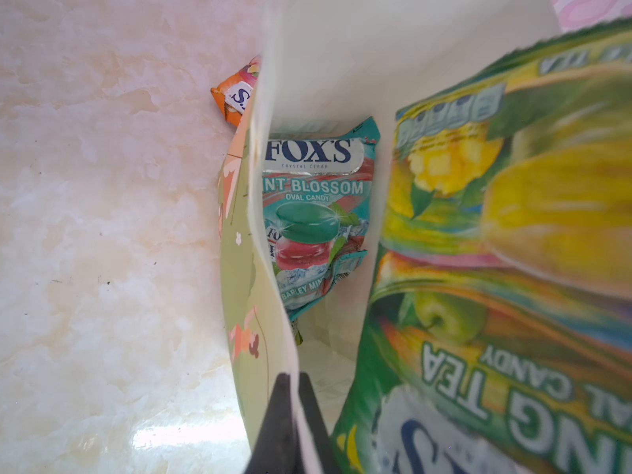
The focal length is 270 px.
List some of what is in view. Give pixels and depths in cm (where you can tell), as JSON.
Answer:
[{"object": "teal mint packet", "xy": [316, 205], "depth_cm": 21.4}, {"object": "tall cream-white paper bag", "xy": [331, 61]}, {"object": "orange packet", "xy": [233, 96], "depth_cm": 30.3}]

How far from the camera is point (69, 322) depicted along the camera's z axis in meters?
0.236

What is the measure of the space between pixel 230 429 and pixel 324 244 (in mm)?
226

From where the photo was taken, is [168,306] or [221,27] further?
[221,27]

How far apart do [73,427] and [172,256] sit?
0.170 metres

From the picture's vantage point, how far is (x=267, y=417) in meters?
0.072

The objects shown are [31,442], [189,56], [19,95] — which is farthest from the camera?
[189,56]

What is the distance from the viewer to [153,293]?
0.879 ft

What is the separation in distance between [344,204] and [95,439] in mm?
311

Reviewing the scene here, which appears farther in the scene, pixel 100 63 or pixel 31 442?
pixel 100 63

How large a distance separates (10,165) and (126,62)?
0.506 ft

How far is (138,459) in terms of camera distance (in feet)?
0.810

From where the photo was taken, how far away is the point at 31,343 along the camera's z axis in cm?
22.3

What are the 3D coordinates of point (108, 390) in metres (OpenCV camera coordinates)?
(-0.204, 0.141, 0.243)

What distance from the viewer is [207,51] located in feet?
1.054

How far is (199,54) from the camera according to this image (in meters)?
0.316

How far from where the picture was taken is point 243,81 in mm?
307

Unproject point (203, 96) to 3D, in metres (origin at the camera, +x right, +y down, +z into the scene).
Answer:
(-0.139, -0.161, 0.313)
